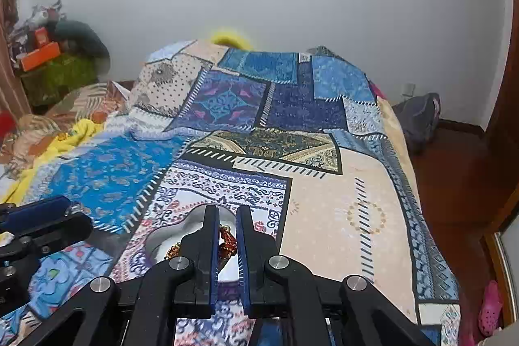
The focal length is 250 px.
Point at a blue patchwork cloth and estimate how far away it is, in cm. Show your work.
Pixel: (261, 65)
Edges: (219, 63), (296, 68)
Size in the image = √((296 - 219)² + (68 - 63)²) = 77 px
Physical size ≈ 25.0 cm
Depth = focal length × physical size / size in the image = 250 × 25.0 / 77 = 81.2 cm
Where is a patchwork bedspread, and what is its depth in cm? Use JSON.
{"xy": [295, 137], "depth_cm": 45.2}
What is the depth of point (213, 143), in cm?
41.3
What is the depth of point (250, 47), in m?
1.447
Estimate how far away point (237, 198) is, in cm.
31.8
